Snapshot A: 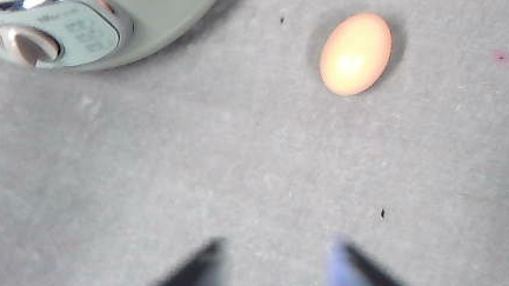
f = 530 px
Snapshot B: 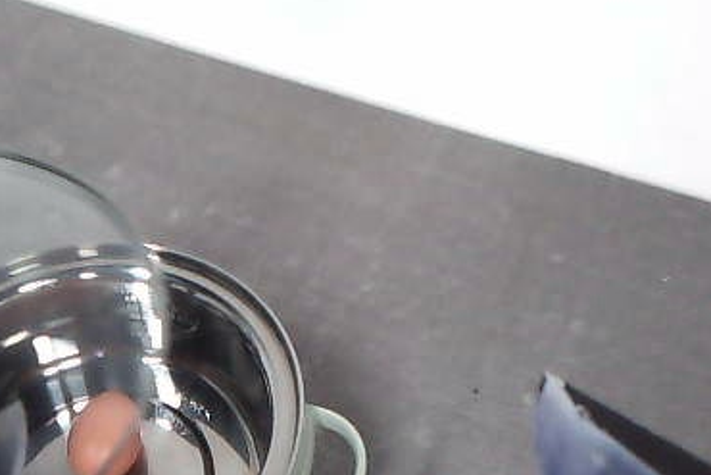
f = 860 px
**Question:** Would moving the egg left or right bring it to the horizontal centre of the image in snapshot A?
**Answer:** left

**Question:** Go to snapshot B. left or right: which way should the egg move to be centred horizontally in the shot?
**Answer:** right

